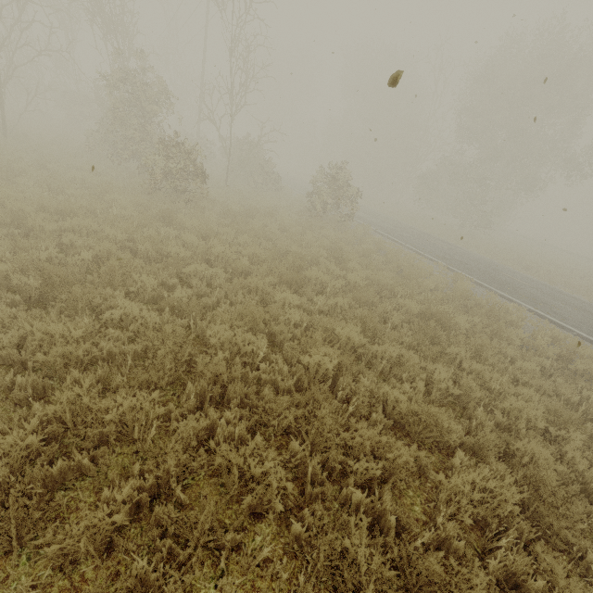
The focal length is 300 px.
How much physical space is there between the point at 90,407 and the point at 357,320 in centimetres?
506

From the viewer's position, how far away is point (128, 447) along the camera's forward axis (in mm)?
3381

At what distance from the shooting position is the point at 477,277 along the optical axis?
13.8 metres

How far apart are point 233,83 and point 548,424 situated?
59.0 feet

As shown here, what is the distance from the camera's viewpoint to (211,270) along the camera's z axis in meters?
7.18

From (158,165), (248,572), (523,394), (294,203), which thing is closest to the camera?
(248,572)

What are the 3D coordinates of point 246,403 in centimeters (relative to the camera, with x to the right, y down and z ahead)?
(-71, 153, 424)

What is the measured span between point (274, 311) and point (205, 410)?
8.82 feet

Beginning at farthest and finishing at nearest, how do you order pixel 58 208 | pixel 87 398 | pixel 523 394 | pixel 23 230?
pixel 58 208, pixel 23 230, pixel 523 394, pixel 87 398

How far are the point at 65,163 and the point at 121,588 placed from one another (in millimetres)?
16456

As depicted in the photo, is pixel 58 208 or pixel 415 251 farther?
pixel 415 251

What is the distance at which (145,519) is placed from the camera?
283 cm

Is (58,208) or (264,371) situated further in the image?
(58,208)

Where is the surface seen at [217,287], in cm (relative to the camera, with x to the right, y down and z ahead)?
(-185, -21, 693)

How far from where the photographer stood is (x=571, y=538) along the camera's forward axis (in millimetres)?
3369

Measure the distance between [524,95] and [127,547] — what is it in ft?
104

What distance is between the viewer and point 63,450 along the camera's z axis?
3152 millimetres

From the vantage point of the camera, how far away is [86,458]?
286 centimetres

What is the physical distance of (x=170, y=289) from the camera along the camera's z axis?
6.58m

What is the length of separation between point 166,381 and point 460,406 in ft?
16.9

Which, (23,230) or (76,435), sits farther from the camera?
(23,230)

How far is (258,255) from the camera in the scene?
28.1 ft
